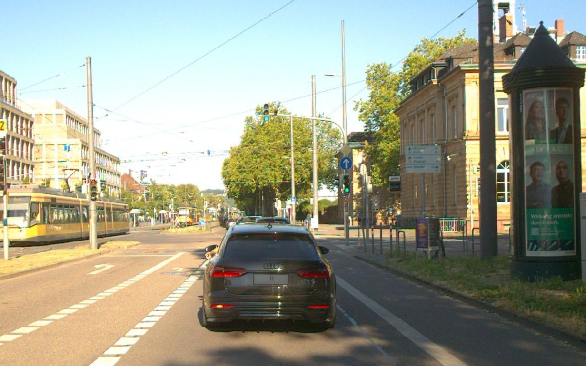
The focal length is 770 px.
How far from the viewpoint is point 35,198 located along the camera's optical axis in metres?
44.2

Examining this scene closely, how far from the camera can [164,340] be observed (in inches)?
373

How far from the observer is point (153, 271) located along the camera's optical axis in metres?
21.1

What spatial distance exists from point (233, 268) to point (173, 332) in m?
1.22

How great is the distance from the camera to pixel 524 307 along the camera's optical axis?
1172 centimetres

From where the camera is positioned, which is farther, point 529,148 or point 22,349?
point 529,148

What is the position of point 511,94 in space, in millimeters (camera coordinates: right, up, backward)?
(4796, 1850, -17188)

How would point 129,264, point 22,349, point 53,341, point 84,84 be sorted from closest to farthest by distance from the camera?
point 22,349, point 53,341, point 129,264, point 84,84

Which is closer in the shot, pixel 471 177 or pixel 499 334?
pixel 499 334

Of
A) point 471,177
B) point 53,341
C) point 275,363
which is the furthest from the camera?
point 471,177

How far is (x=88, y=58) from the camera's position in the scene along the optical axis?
1413 inches

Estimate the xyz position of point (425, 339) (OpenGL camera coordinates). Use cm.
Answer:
(167, -188, -966)

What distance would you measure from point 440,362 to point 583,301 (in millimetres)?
4582

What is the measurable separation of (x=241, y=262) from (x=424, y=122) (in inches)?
2037

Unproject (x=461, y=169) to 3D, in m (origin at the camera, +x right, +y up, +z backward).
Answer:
(11.24, 0.83, -51.98)

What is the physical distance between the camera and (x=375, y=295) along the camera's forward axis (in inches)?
585

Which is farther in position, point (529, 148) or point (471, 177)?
point (471, 177)

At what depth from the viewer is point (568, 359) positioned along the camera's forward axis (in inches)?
331

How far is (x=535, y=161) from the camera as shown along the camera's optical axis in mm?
16590

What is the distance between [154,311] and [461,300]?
556 centimetres

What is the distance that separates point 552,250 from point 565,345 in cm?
739

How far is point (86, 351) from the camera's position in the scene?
8.58 metres

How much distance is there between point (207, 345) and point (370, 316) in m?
3.57
